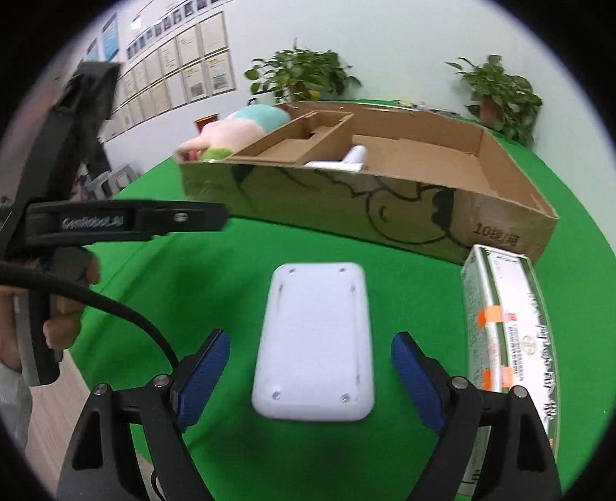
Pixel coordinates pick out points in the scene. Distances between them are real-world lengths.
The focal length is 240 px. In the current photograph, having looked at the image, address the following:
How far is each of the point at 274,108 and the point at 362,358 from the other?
0.36 meters

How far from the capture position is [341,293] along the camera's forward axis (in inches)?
5.86

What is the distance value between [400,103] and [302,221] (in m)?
1.03

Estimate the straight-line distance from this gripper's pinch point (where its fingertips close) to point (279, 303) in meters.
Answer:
0.03

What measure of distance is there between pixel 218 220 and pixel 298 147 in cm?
19.2

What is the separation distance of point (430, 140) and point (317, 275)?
1.419 feet

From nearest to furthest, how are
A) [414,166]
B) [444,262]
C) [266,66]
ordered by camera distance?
[444,262] < [414,166] < [266,66]

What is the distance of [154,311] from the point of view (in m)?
0.19

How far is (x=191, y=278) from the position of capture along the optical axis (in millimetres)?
210

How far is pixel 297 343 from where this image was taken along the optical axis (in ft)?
0.41

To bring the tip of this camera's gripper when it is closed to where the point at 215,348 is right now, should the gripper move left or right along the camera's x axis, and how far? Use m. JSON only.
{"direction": "left", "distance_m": 0.043}

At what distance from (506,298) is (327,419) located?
139 mm

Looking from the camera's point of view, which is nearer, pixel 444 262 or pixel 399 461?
pixel 399 461

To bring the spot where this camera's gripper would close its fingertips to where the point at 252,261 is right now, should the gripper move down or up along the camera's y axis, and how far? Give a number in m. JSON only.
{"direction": "up", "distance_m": 0.040}

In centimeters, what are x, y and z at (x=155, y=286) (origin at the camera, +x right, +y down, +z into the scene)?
(-16.0, 2.1, 20.8)

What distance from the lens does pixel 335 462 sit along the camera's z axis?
10.1cm

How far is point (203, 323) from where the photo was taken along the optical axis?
0.573 feet

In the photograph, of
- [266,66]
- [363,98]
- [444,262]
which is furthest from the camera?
[363,98]

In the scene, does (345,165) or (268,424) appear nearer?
(268,424)

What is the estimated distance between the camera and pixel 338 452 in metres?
0.10

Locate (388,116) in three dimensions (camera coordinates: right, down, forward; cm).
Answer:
(16.3, -30.9, 40.2)

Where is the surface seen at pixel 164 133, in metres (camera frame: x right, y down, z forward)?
(-1.322, -1.203, 1.605)

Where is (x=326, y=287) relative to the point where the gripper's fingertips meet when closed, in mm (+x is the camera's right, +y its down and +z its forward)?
(9, -23, 24)

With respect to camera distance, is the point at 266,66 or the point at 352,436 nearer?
the point at 352,436

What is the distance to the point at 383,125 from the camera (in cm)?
41.8

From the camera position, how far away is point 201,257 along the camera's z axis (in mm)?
230

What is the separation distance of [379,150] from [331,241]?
10.58 inches
